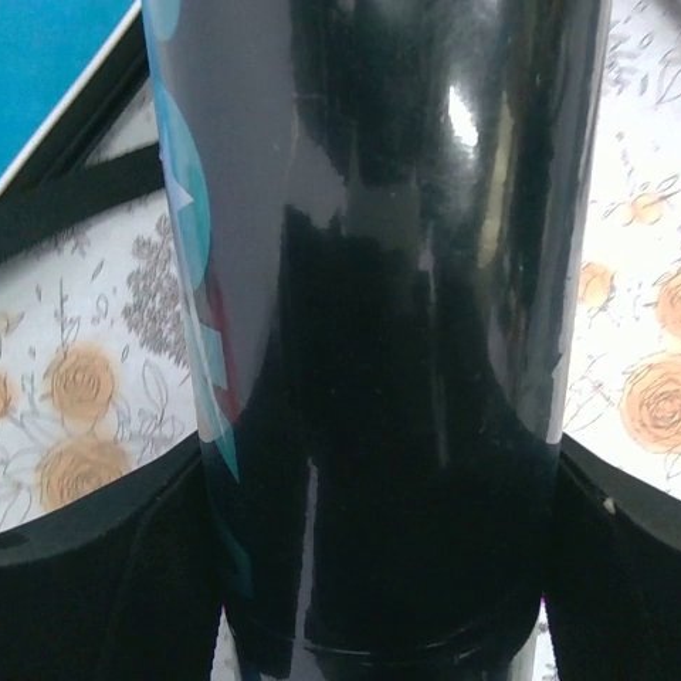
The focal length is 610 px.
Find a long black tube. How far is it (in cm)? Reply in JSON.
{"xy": [386, 117], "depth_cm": 6.6}
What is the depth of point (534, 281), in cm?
8.0
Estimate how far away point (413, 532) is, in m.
0.08
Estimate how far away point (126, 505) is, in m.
0.09
